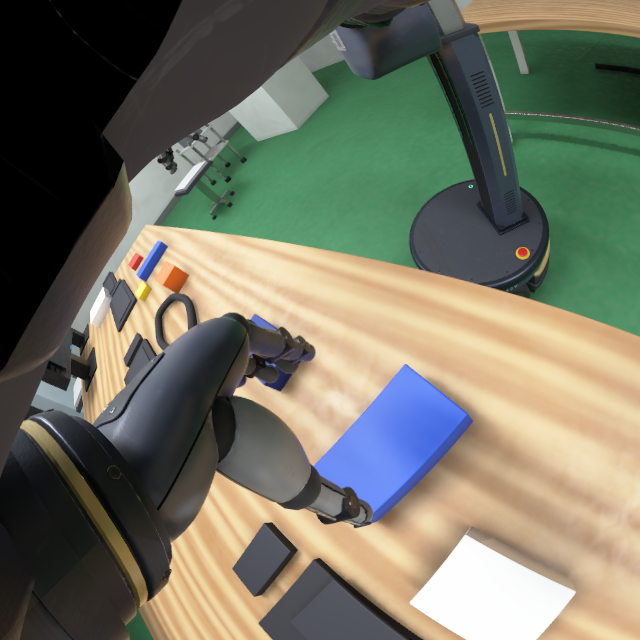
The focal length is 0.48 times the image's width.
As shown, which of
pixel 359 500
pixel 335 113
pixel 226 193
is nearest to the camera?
pixel 359 500

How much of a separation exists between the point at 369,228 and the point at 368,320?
1.32 meters

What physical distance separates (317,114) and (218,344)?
371.4cm

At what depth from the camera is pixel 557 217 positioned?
1.01 metres

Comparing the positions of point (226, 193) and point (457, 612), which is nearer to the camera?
point (457, 612)

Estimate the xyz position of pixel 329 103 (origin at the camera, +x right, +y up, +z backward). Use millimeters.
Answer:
(111, 2531, -2979)

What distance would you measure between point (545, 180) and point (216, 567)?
5.975ft

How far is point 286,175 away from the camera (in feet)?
8.39

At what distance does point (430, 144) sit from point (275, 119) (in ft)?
7.21

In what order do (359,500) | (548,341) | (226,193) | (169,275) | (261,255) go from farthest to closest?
(226,193), (169,275), (261,255), (548,341), (359,500)

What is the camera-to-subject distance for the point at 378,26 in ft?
0.97

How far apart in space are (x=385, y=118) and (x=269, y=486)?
2.72 metres

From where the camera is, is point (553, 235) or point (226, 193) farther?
point (226, 193)

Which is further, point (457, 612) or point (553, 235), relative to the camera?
point (553, 235)

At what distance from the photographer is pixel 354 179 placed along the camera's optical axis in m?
1.93

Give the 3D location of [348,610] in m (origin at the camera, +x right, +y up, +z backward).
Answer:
(0.032, -0.323, -0.233)

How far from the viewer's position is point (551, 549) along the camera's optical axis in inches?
7.03

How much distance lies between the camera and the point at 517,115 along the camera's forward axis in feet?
3.60

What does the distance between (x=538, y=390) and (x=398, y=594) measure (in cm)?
27.3

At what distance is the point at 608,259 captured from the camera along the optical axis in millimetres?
810

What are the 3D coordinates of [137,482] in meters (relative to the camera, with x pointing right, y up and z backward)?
(-0.042, -0.038, -0.056)

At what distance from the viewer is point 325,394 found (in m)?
0.42

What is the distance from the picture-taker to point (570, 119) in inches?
35.33
